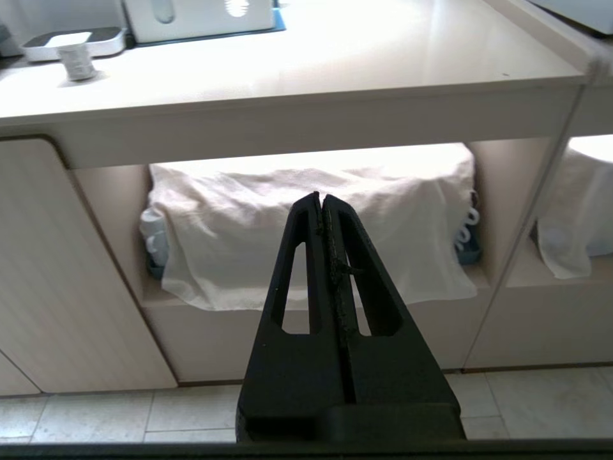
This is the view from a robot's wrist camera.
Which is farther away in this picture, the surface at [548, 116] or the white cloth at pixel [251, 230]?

white cloth at pixel [251, 230]

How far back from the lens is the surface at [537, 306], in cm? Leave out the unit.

100

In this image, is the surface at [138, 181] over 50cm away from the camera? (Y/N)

Y

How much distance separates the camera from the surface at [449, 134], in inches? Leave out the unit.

26

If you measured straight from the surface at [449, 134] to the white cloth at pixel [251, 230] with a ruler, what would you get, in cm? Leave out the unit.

46

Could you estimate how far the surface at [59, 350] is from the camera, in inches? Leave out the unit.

40

